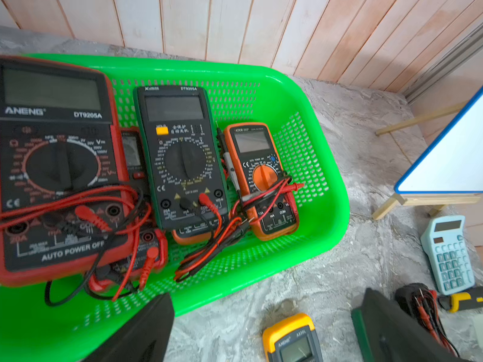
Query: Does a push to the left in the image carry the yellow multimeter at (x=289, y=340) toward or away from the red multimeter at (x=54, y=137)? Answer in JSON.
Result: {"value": "toward"}
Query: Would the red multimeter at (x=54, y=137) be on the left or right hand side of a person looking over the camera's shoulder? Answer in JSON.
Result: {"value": "left"}
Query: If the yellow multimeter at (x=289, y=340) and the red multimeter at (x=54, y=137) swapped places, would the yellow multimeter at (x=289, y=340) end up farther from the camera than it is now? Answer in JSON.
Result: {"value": "no"}
